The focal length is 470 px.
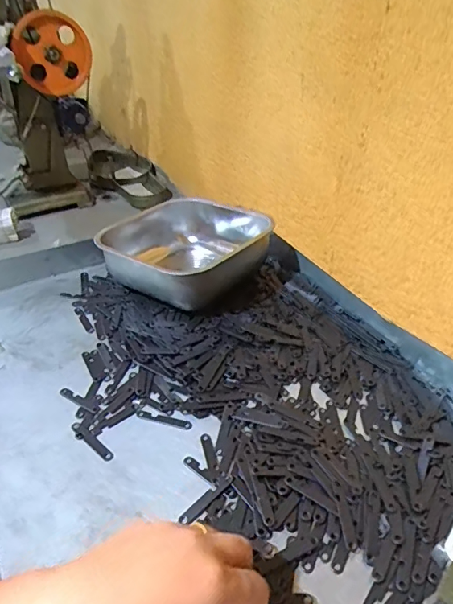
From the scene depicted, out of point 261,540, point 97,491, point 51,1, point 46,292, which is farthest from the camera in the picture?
point 51,1

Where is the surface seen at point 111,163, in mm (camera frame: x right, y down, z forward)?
(-681, -819, 2802)

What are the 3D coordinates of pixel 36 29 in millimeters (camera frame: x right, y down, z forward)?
(-797, -1145, 1986)

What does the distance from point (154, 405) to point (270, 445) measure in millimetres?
115

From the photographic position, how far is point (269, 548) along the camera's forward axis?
328 mm

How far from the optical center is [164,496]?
0.36 meters

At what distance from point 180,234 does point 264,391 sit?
0.982 feet

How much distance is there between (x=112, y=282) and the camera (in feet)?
1.98

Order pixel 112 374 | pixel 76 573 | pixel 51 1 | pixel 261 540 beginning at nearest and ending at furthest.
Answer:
pixel 76 573 < pixel 261 540 < pixel 112 374 < pixel 51 1

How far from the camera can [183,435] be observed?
41.1 centimetres

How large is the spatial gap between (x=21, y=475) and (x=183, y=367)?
169mm

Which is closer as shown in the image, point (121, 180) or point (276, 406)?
point (276, 406)

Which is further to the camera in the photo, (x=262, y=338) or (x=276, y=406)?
(x=262, y=338)

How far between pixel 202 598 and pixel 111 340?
0.33 meters

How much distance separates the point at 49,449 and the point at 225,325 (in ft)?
0.70

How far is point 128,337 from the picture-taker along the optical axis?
1.703 feet

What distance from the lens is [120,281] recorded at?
1.945ft

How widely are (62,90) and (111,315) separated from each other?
210.6cm

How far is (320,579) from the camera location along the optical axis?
31.8cm

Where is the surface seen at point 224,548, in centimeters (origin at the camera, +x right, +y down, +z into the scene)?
(-0.1, 13.9, 26.8)

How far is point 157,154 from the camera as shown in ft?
8.94

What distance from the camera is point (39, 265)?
619mm

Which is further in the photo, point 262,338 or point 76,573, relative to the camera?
point 262,338
